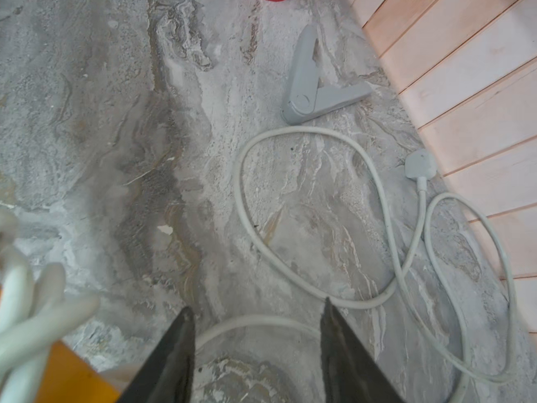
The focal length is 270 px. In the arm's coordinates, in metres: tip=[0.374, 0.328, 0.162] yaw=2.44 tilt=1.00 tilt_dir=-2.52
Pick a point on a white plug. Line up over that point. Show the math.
White plug: at (419, 163)
Going straight down, the gripper lands at: (196, 322)
Gap right in the picture ≈ 0.257 m
Gap up in the picture ≈ 0.168 m
Picture right, in the arm's axes = (cos(yaw), sin(yaw)) = (cos(2.44), sin(2.44)) = (-0.764, 0.645)
Picture up, in the arm's axes = (-sin(yaw), cos(yaw)) = (-0.645, -0.764)
Move = gap right × picture right + gap up × picture up = 0.257 × (-0.764, 0.645) + 0.168 × (-0.645, -0.764) = (-0.305, 0.037) m
New position = tip + move = (0.374, 0.328) + (-0.305, 0.037) = (0.069, 0.365) m
Length of the move = √((-0.305)² + 0.037²) = 0.307 m
Lined up already (within 0.02 m)? 0.307 ≥ 0.02, so no
